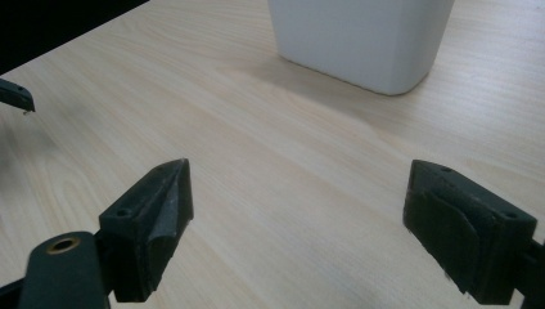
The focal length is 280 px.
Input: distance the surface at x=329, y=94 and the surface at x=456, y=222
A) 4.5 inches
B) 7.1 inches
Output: B
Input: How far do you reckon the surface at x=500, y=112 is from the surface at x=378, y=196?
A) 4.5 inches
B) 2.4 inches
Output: A
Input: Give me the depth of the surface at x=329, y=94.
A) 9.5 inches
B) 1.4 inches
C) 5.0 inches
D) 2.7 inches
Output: A
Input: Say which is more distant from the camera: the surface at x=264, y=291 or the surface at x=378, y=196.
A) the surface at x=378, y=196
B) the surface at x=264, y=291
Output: A
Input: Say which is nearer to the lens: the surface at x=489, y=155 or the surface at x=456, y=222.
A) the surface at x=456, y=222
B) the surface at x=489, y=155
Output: A
